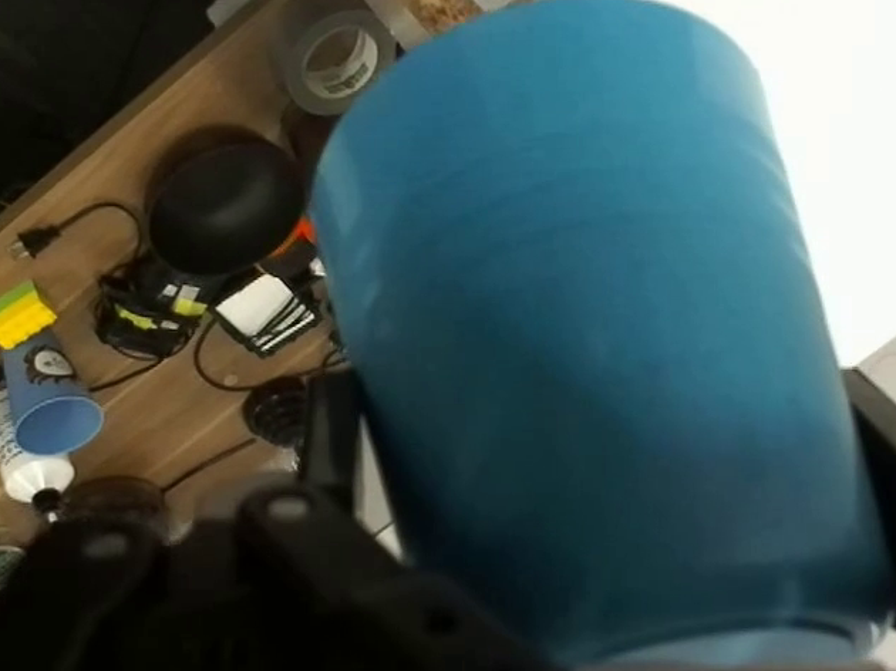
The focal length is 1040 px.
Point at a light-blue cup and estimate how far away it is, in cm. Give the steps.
Pixel: (580, 310)
Edge pixels: (369, 417), (817, 295)
Apparent size = √((817 − 369)² + (417 − 295)²) = 464 px
Real size ≈ 6.3 cm
Distance = focal length × real size / apparent size = 1040 × 6.3 / 464 = 14.1 cm
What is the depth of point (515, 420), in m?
0.130
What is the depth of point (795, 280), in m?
0.141
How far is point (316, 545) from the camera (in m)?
0.107
